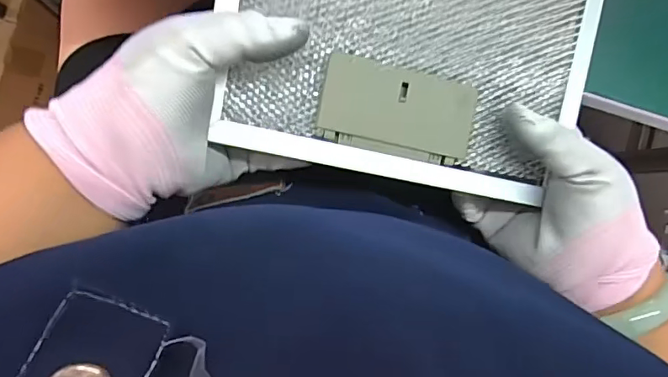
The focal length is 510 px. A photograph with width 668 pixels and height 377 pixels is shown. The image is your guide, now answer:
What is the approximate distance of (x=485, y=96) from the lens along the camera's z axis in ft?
0.954

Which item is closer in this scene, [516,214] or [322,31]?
[322,31]

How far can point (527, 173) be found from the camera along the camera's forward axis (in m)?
0.299

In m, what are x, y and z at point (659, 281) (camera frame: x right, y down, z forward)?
(0.176, 0.050, 0.273)

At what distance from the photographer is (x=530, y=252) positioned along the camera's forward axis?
29.1 cm

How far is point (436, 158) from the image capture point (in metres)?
0.284

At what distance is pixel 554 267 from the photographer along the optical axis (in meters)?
0.282

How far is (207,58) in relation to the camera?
0.749ft

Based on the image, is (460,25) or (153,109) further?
(460,25)

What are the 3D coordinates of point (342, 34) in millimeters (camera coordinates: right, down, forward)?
(5, -81, 273)

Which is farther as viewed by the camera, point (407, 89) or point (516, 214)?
point (516, 214)

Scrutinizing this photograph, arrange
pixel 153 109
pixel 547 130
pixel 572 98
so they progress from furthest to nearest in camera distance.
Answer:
pixel 572 98 > pixel 547 130 > pixel 153 109

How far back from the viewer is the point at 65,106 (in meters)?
0.234

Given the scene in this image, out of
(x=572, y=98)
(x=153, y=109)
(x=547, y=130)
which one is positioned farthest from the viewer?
(x=572, y=98)

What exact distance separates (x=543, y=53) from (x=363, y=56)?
11.0cm

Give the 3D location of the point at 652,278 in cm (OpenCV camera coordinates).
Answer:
(17.1, 4.8, 27.2)

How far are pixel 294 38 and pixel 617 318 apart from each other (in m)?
0.223

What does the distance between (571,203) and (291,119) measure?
6.12 inches

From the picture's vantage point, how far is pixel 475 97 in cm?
28.3

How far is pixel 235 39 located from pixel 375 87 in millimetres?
80

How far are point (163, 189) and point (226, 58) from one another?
73 millimetres

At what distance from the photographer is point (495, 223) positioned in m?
0.317

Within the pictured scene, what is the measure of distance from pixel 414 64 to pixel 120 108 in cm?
15.0
